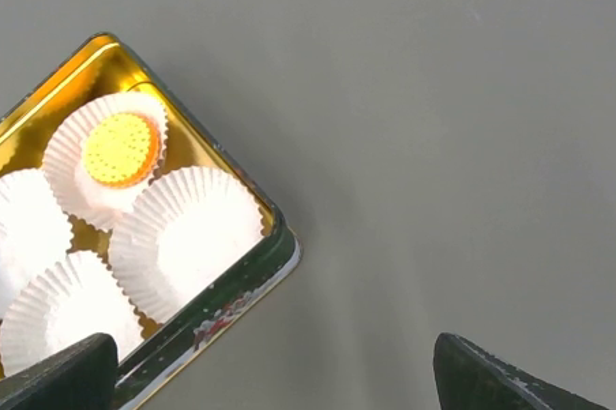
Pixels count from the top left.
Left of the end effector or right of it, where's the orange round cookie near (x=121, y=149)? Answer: Left
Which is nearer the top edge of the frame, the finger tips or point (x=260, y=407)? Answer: The finger tips
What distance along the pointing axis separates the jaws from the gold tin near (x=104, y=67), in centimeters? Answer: About 22.3 cm
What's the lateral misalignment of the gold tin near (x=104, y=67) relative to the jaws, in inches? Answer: Left 4.2 in
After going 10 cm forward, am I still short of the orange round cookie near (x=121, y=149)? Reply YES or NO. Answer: YES
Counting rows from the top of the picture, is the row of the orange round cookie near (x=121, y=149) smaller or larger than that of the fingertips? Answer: Smaller
